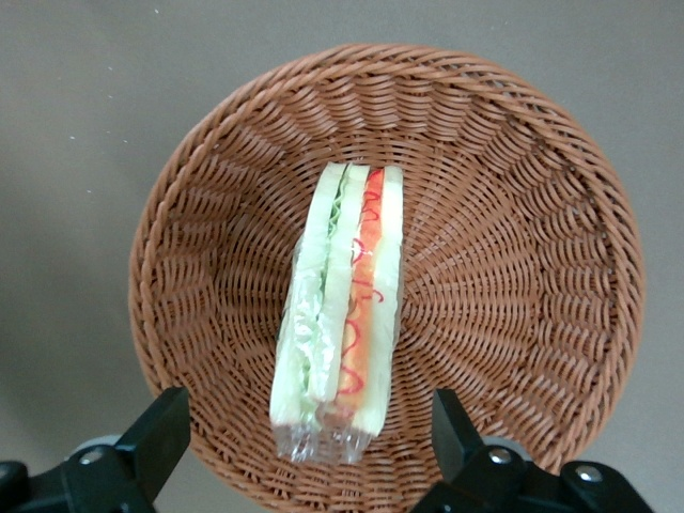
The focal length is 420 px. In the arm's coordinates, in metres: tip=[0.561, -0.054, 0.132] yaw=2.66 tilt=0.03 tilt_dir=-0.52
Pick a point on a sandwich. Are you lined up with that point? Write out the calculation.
Sandwich: at (343, 311)
Where the gripper would land: (315, 390)
Offset right in the image ≈ 0.012 m
Offset up in the image ≈ 0.025 m
Image right, in the arm's axes = (cos(yaw), sin(yaw)) = (cos(2.66), sin(2.66)) = (-0.886, 0.463)
Image up, in the arm's axes = (-sin(yaw), cos(yaw)) = (-0.463, -0.886)
Move = offset right × image right + offset up × image up = 0.012 × (-0.886, 0.463) + 0.025 × (-0.463, -0.886) = (-0.022, -0.017) m
New position = tip + move = (0.561, -0.054) + (-0.022, -0.017) = (0.539, -0.071) m
Distance to move = √((-0.022)² + (-0.017)²) = 0.028 m
Lined up (within 0.02 m)? 0.028 ≥ 0.02, so no
